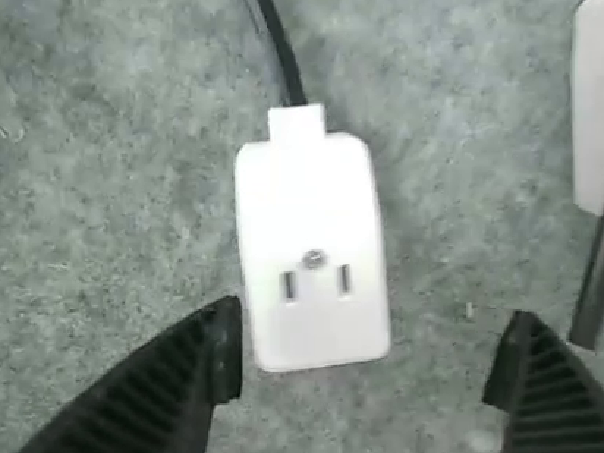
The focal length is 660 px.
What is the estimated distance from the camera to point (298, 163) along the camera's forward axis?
0.129 meters

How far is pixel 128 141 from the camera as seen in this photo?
0.496ft

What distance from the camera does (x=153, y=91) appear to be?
0.149 m

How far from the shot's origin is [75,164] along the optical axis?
0.498 feet

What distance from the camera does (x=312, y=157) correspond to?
0.129 metres

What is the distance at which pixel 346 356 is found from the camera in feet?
0.434

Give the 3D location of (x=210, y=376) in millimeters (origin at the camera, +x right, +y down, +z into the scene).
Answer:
(-15, 25, 111)

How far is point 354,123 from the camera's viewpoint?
6.08 inches

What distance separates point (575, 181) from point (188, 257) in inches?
3.72

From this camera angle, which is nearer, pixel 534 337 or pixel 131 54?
pixel 534 337

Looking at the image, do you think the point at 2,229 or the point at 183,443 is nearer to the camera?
the point at 183,443

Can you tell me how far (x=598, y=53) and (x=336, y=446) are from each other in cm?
11.5

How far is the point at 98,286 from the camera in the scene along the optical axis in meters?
0.160

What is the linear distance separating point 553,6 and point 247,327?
10.5 cm

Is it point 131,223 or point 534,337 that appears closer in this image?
point 534,337

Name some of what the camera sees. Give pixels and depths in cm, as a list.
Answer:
- outlet socket (314, 252): 12.9 cm

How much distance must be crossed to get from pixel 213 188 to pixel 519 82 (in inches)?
3.01

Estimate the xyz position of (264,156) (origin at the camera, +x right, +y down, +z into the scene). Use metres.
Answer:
(-0.007, -0.014, 0.129)
